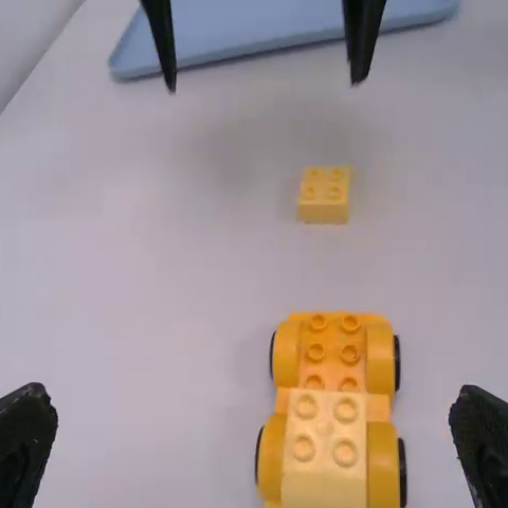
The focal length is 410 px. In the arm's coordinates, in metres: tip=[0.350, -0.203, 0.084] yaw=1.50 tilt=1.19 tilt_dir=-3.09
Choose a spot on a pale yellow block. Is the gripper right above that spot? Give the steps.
Pale yellow block: at (324, 466)
Where the gripper would land: (313, 485)
Error right in the image ≈ 0.005 m
Error up in the image ≈ 0.006 m
Image right, in the arm's axes = (cos(yaw), sin(yaw)) = (cos(1.50), sin(1.50)) = (0.071, 0.997)
Image up, in the arm's axes = (-sin(yaw), cos(yaw)) = (-0.997, 0.071)
Move = error right · image right + error up · image up = 0.005 · (0.071, 0.997) + 0.006 · (-0.997, 0.071) = (-0.006, 0.005) m
Goal = tip + move = (0.350, -0.203) + (-0.006, 0.005) = (0.344, -0.198) m
Length of the move = √((-0.006)² + 0.005²) = 0.008 m
Lined up (within 0.02 m)? 0.008 < 0.02, so yes
